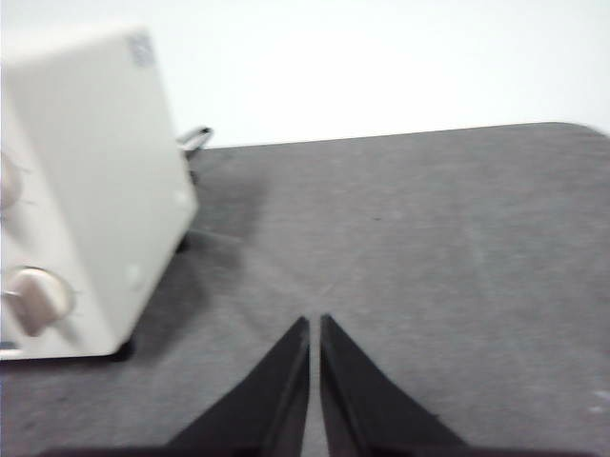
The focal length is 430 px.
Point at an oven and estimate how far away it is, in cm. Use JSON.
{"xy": [86, 191], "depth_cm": 23.8}
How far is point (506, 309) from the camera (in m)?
0.317
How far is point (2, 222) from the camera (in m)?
0.221
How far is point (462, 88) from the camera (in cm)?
63.9
